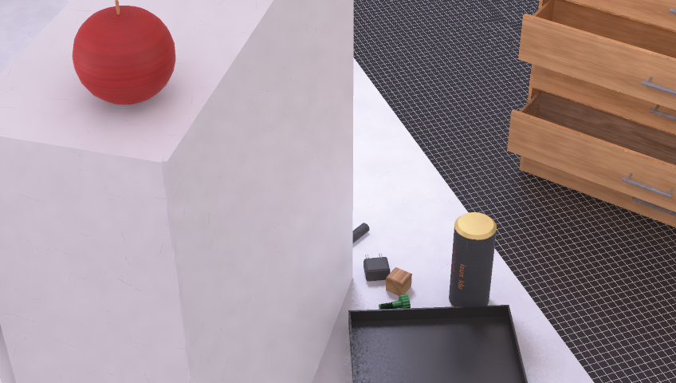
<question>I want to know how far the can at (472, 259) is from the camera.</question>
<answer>Maybe 1.39 meters.</answer>
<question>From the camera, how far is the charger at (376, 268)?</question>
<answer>Approximately 1.49 meters.</answer>
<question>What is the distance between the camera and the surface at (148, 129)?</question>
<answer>Maybe 0.80 meters.</answer>
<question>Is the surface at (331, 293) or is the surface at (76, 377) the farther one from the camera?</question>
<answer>That's the surface at (331, 293).</answer>
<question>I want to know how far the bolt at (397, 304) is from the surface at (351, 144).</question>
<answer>Roughly 0.23 meters in a straight line.</answer>
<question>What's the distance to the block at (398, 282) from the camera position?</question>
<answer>That's 1.47 meters.</answer>
